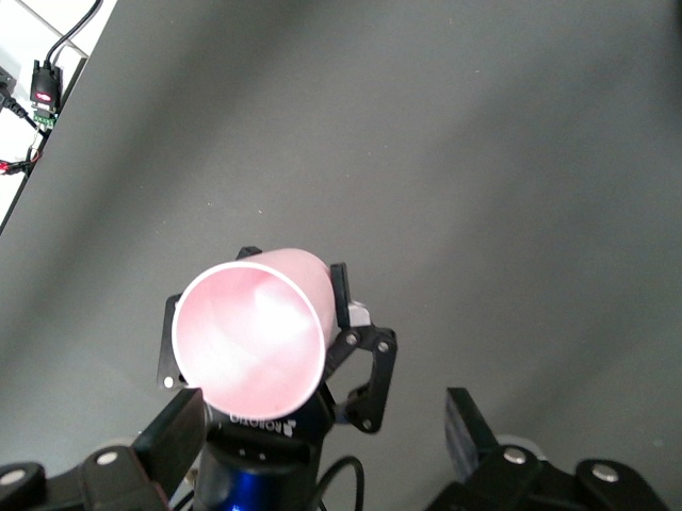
Prompt: For this image, is the camera closer to the spot at 601,184 or not, when compared with the spot at 529,483?
A) Yes B) No
Response: B

Prompt: For this image, is the camera closer to the spot at 351,400 or not, when compared with the spot at 46,31?
A) Yes B) No
Response: A

Prompt: From this vantage point, how far off is the spot at 579,454?
A) 1.360 m B) 0.672 m C) 0.332 m
Response: B

Prompt: How far does the camera sit from the spot at 448,325?
A) 1.308 m B) 5.757 m C) 0.623 m D) 2.744 m
Response: C

